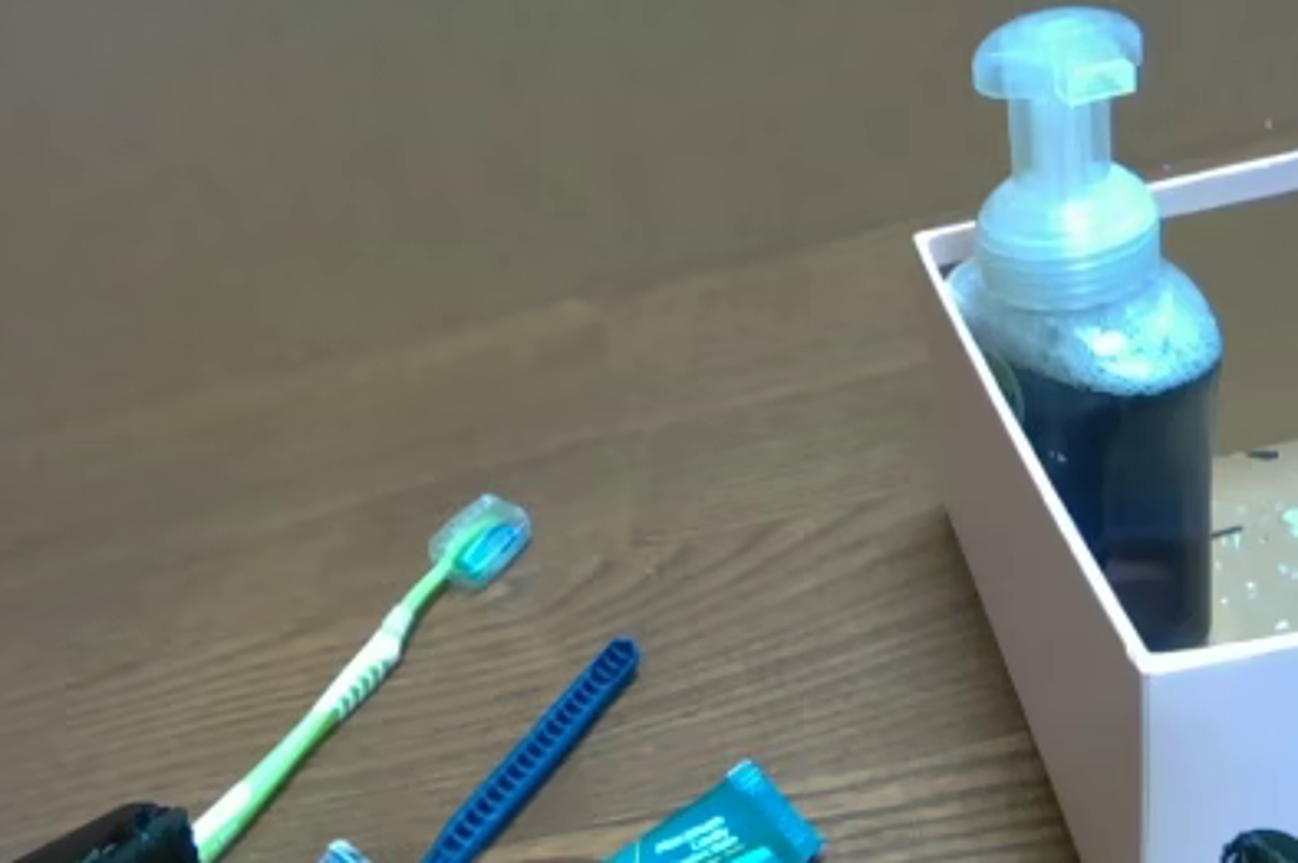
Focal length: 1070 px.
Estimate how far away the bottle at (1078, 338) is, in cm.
24.5
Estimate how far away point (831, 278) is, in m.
0.548
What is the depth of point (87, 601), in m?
0.458
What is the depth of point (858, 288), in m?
0.534
